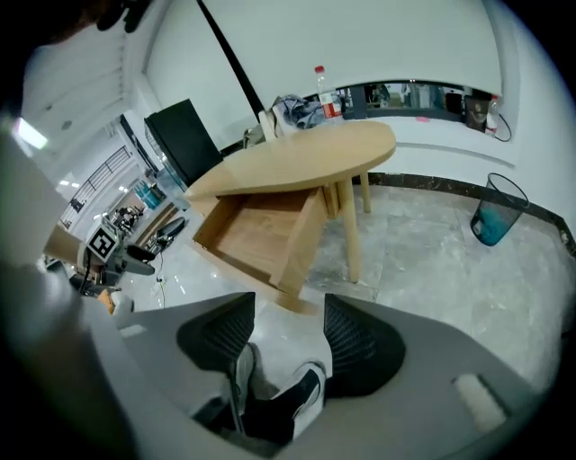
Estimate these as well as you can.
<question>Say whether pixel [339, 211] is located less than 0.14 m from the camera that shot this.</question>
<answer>No</answer>
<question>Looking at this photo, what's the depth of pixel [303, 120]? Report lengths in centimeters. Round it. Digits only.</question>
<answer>69</answer>
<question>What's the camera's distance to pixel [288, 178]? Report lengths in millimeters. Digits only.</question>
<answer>231</answer>
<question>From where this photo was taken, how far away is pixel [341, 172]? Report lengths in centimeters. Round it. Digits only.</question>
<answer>19</answer>
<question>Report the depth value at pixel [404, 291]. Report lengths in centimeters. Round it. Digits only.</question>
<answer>37</answer>
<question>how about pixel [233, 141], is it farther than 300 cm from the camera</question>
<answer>No</answer>
